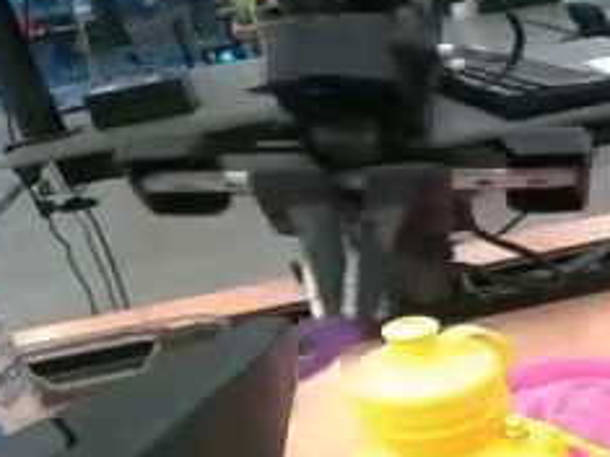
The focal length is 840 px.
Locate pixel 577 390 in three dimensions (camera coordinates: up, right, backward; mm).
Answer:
(-92, 155, -463)

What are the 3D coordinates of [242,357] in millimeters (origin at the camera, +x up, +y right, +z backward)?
(-14, -6, -92)

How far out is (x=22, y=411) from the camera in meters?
0.539

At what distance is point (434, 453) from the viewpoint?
10.44 inches

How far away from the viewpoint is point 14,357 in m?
0.538

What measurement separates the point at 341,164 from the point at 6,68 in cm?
73.9

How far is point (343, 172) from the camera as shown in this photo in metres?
0.349

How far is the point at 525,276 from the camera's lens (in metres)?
0.646

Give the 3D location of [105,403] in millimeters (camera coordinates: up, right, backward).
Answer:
(-16, -18, -80)

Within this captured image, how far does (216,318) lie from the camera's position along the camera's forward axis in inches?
28.01

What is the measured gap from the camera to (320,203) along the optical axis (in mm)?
352

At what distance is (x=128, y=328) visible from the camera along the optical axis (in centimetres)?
72.1

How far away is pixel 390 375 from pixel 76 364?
453 millimetres

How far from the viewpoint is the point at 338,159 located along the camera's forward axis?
34.8 cm
